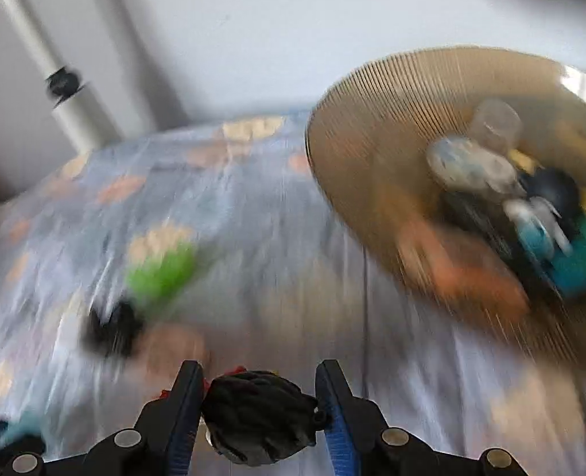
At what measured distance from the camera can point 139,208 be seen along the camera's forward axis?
0.280 meters

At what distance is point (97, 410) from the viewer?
164mm

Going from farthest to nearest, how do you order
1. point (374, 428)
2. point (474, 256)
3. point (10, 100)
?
point (10, 100) > point (474, 256) > point (374, 428)

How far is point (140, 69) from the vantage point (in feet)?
1.094

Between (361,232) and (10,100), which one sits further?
(10,100)

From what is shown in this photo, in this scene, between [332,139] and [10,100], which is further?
[10,100]

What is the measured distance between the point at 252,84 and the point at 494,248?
285mm

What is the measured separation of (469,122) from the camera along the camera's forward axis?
25.1 cm

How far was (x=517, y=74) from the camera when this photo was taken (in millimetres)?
224

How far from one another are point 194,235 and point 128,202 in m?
0.082

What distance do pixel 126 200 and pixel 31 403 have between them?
7.36 inches

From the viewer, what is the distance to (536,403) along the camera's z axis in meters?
0.119

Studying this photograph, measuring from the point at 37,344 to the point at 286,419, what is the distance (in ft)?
0.768

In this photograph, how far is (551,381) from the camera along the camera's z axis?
12.3 centimetres

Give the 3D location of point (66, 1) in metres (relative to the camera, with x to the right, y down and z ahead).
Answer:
(-0.232, -0.271, 0.263)

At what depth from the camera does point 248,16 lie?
292 mm

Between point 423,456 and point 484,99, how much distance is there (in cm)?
27.3

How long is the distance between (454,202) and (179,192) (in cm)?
21.5

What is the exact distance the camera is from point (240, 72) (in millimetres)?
337

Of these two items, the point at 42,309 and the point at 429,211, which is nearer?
the point at 429,211

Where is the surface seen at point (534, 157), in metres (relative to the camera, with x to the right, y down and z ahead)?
(0.195, -0.070, 0.233)

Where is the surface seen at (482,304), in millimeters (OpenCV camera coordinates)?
(70, 22, 116)

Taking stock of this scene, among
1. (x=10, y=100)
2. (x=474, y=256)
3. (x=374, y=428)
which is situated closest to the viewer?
(x=374, y=428)
